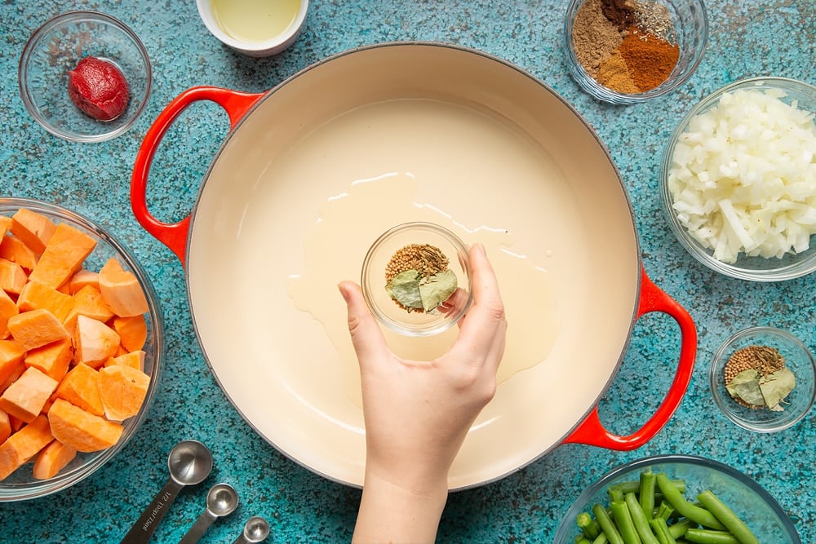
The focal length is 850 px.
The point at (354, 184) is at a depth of 56 centimeters.
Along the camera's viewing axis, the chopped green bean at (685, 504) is 55 centimeters out.
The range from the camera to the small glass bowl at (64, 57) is 58 centimeters.
